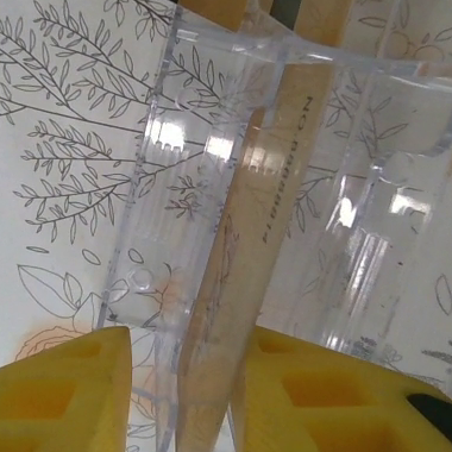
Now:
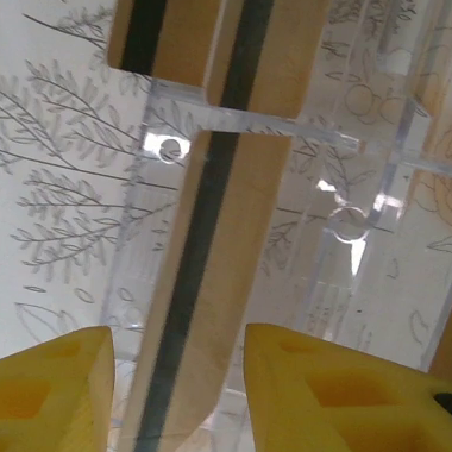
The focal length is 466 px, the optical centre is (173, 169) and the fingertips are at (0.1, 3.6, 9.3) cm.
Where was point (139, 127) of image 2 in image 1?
[155, 75]
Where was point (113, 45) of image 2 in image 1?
out of view
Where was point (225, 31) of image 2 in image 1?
out of view
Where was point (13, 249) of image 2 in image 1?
[15, 206]
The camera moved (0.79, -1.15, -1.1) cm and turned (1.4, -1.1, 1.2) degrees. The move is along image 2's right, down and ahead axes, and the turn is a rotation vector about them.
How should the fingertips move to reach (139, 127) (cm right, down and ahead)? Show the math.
Match in image 1: (155, 75)
Lens distortion: small
With the camera's turn undone = (155, 75) rotated by (-1.4, 1.1, -1.2) degrees = (162, 87)
Disparity in y = 87 − 127 = -40 px
Pixels from centre = 87 − 169 = -82 px
Depth = (focal length × move down − pixels from centre × move ahead) ÷ disparity = (466 × (-1.15) − (-82) × (-1.1)) ÷ (-40) = (-535.9 − 90.2) ÷ (-40) = -626.1 ÷ (-40) = 15.7 cm
Right of the camera = (x − centre x) × depth ÷ focal length = (139 − 173) × 15.7 ÷ 466 = -1.1 cm
Down from the camera = (y − centre y) × depth ÷ focal length = (127 − 169) × 15.7 ÷ 466 = -1.4 cm
From the fingertips = (right, down, depth) − fingertips = (-1.1, -1.4, 15.7) − (0.1, 3.6, 9.3) = (-1.2, -5.0, 6.4) cm
Between the fingers? no
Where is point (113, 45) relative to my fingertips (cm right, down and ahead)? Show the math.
Match in image 1: out of view, so can't triangulate
Depth ≈ 10.4 cm
Right of the camera = (x − centre x) × depth ÷ focal length = (113 − 173) × 10.4 ÷ 466 = -1.3 cm
Down from the camera = (y − centre y) × depth ÷ focal length = (45 − 169) × 10.4 ÷ 466 = -2.8 cm
From the fingertips = (right, down, depth) − fingertips = (-1.3, -2.8, 10.4) − (0.1, 3.6, 9.3) = (-1.4, -6.4, 1.1) cm
Between the fingers? no
